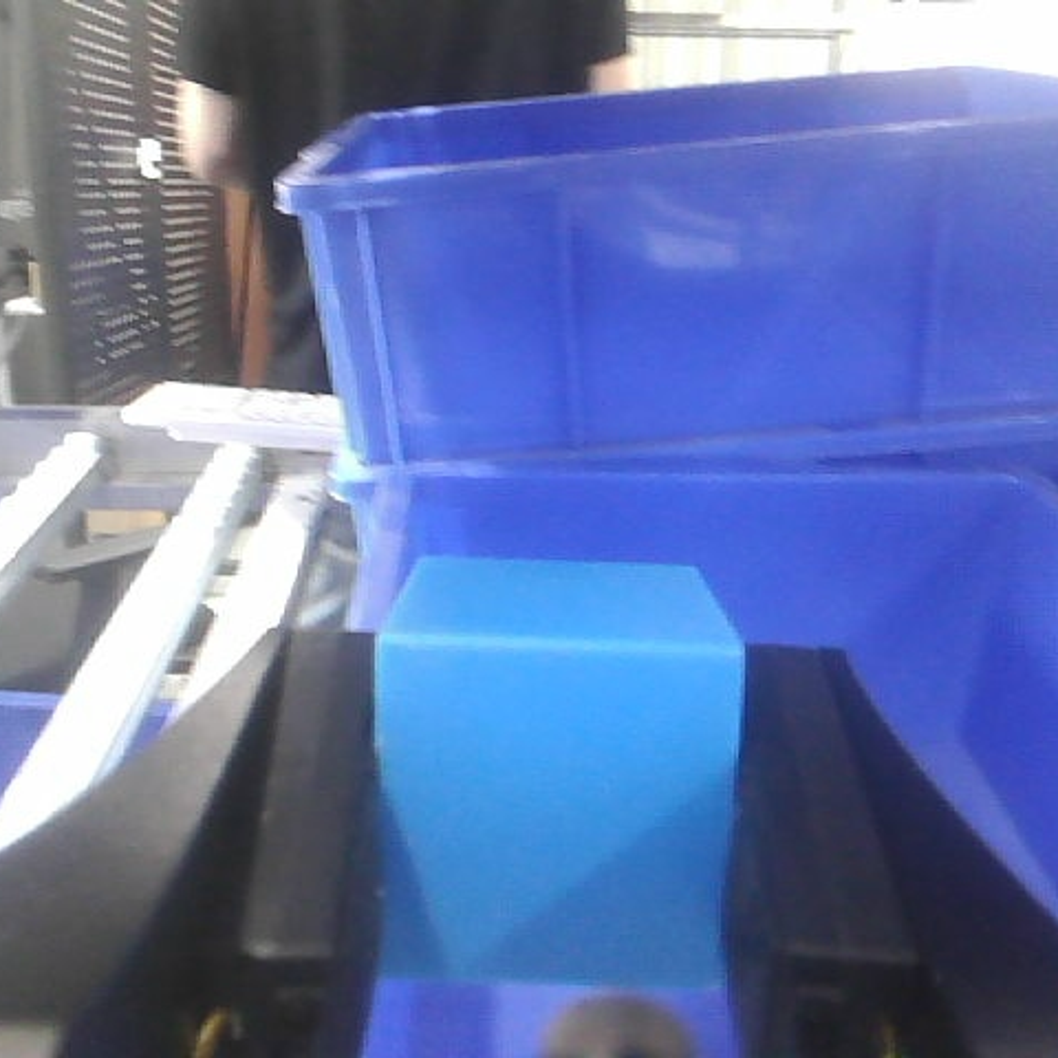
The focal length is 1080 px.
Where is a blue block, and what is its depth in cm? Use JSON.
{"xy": [560, 695], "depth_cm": 10.7}
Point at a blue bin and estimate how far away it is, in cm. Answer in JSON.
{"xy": [684, 265], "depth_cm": 56.2}
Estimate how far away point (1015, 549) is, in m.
0.574
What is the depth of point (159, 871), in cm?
7.6
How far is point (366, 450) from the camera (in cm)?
60.0
